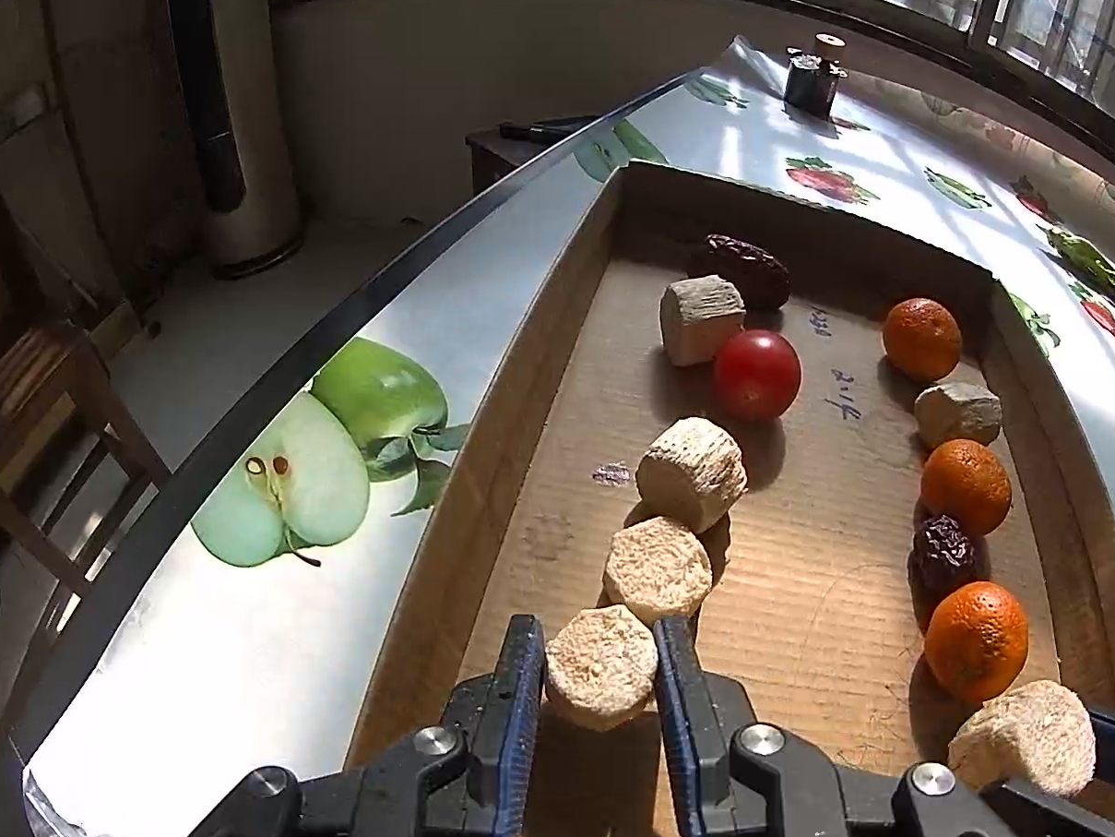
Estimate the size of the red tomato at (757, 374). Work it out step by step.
True size ~ 2.9 cm
Opposite edges: (757, 329), (757, 420)
Apparent size = 420 - 329 = 91 px
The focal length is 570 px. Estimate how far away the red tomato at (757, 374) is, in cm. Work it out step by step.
Distance = focal length * true size / apparent size = 570 * 2.9 / 91 = 18.2 cm
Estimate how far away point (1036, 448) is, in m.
0.18
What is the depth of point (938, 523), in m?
0.15
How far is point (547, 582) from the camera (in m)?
0.15
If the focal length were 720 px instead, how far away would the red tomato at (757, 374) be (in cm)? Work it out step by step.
Distance = focal length * true size / apparent size = 720 * 2.9 / 91 = 22.9 cm
